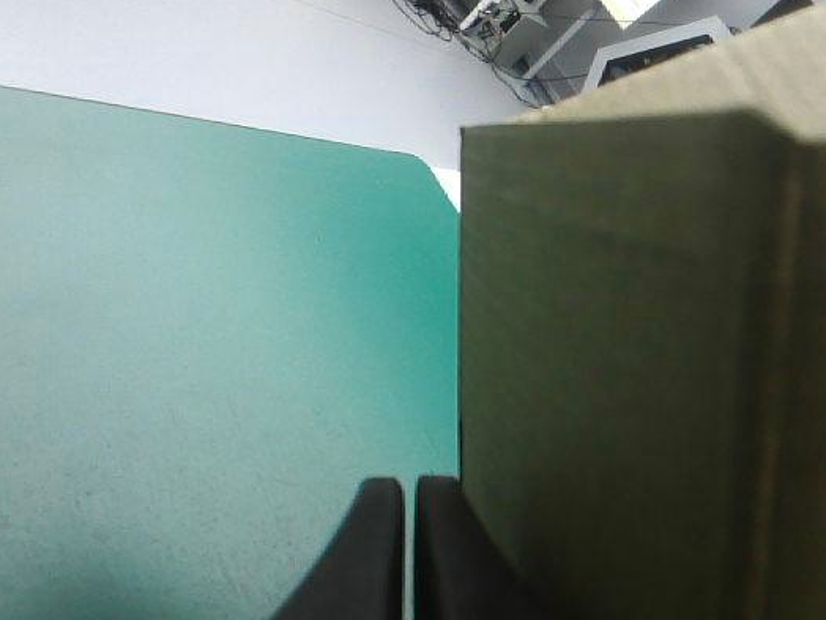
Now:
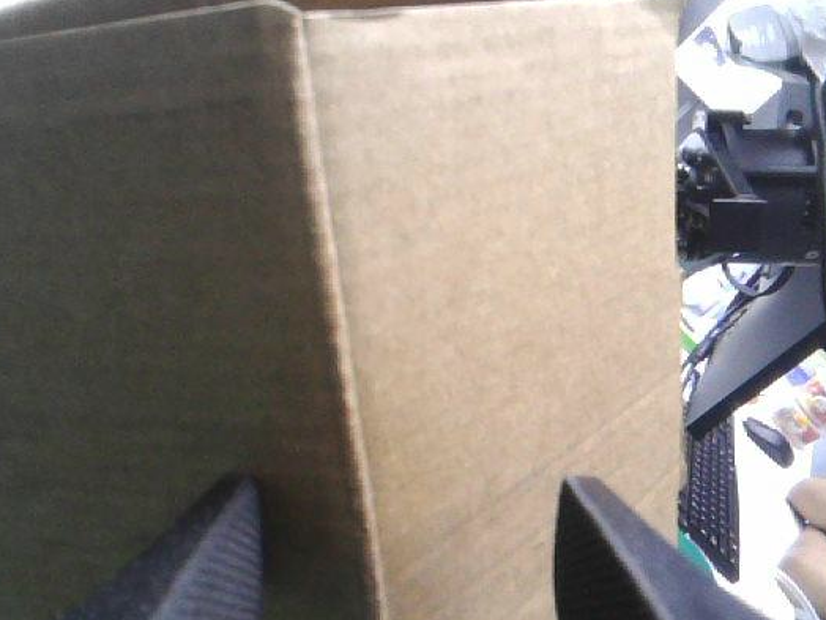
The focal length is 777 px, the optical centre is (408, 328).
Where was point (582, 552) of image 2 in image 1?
on the gripper
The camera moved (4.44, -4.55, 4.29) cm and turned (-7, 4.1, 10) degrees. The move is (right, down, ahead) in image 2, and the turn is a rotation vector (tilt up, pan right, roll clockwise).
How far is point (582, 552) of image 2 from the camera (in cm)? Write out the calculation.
In image 1: it moves with the camera, so can't triangulate
Depth by eye ≈ 10.4 cm
